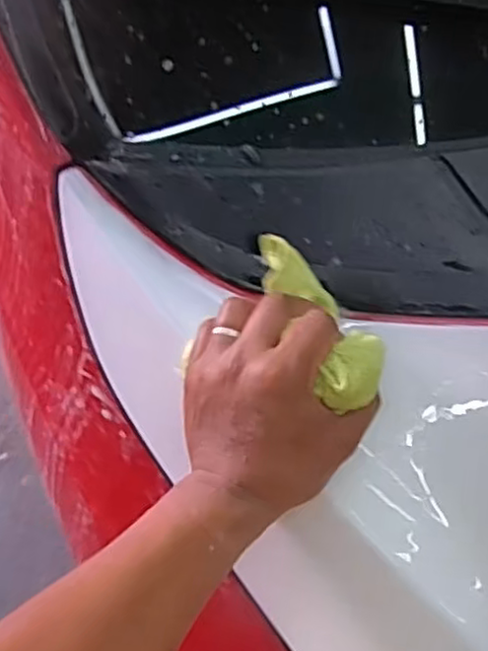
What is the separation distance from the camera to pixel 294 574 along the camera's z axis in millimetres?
442

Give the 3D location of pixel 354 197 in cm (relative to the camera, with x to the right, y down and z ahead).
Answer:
(7.7, -8.7, 48.0)

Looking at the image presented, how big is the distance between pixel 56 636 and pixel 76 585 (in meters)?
0.04

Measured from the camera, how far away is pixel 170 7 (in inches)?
21.24

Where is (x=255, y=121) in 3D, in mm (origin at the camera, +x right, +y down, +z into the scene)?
(11, -151, 540)

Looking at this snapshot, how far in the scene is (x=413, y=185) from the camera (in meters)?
0.48

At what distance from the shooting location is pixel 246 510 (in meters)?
0.38

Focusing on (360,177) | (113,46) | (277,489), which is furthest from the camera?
(113,46)

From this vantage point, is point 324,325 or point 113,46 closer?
point 324,325

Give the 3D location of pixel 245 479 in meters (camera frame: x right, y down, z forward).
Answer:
(0.001, 0.088, 0.379)

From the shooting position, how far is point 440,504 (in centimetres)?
44.5

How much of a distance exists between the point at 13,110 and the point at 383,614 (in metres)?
0.43

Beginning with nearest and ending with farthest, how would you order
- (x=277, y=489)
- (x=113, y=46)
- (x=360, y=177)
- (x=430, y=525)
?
(x=277, y=489), (x=430, y=525), (x=360, y=177), (x=113, y=46)

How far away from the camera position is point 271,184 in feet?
1.59

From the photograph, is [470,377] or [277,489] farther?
[470,377]

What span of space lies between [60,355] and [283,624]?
0.27 metres

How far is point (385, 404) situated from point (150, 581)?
200 millimetres

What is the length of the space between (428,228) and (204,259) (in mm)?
156

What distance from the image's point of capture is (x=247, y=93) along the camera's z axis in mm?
544

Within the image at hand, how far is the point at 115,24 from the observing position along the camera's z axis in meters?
0.54

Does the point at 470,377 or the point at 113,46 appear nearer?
the point at 470,377

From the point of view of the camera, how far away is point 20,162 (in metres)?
0.52

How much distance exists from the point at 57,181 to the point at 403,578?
1.180ft
